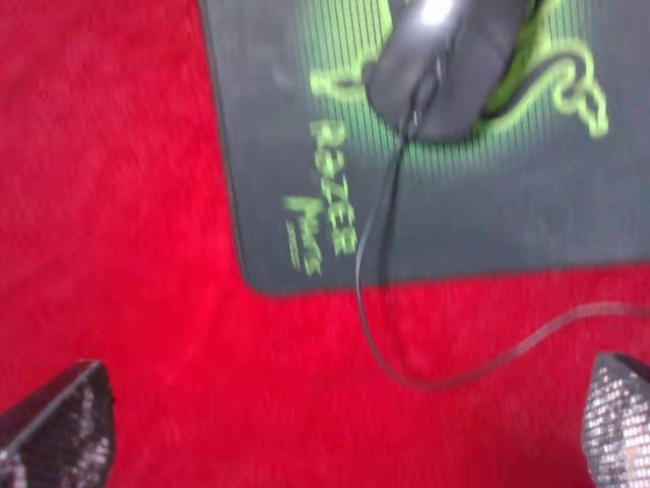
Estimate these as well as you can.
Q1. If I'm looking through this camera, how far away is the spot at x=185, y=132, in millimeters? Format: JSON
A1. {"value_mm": 343}

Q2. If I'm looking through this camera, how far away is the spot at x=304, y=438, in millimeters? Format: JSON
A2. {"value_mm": 363}

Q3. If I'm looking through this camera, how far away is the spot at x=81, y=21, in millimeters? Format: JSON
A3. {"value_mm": 341}

